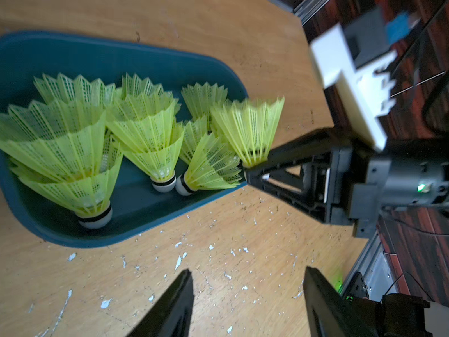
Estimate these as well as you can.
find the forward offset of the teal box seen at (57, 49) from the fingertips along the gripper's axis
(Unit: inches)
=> approx. 4.7 in
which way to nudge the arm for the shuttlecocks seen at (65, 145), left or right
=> left
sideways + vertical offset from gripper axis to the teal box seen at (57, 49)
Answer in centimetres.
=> 15.5 cm to the left and 10.1 cm up
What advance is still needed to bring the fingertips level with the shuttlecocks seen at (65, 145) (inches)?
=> approx. 1.9 in
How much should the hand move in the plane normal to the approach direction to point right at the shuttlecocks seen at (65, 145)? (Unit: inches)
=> 4.4 in to the left and 1.9 in up
